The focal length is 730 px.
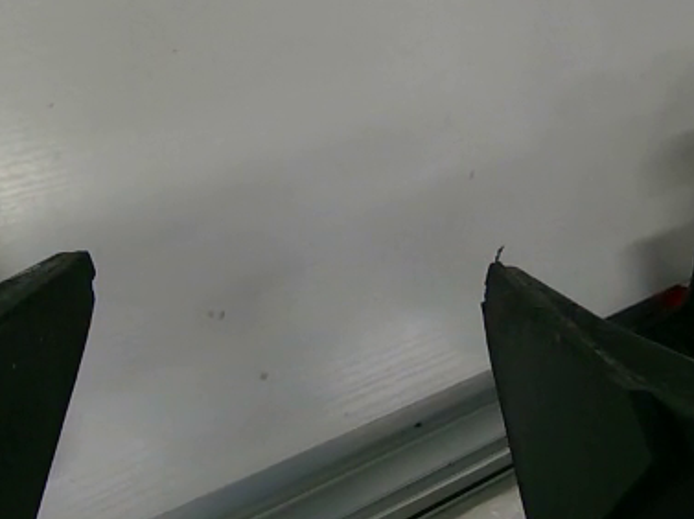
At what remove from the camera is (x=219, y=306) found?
1.179ft

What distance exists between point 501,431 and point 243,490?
15.8 centimetres

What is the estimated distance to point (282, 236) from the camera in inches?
14.59

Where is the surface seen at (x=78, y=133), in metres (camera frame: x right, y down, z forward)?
(-0.126, -0.059, 0.328)

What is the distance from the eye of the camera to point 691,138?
481mm

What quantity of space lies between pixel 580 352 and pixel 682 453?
2.6 centimetres

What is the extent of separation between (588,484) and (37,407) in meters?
0.088

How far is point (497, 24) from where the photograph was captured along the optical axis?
0.418 metres

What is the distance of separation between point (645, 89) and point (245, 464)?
1.102ft

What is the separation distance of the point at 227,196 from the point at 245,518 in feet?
0.535

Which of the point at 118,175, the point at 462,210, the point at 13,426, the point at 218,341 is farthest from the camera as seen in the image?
the point at 462,210

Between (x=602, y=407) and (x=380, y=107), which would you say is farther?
(x=380, y=107)

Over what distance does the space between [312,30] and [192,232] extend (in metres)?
0.124

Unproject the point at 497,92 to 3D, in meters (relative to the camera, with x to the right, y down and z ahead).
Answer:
(0.088, -0.098, 0.420)

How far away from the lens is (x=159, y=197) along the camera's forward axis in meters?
0.345

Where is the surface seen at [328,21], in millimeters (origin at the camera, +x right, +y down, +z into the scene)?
(-10, -127, 376)

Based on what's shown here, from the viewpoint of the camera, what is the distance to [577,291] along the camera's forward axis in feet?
1.468

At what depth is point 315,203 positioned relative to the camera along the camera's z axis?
0.377 metres

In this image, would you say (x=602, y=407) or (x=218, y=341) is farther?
(x=218, y=341)

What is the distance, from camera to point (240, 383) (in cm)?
36.5

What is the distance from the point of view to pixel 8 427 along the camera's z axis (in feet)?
0.365

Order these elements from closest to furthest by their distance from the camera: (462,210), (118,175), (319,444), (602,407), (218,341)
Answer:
(602,407), (118,175), (218,341), (319,444), (462,210)

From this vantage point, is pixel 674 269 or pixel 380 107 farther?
pixel 674 269
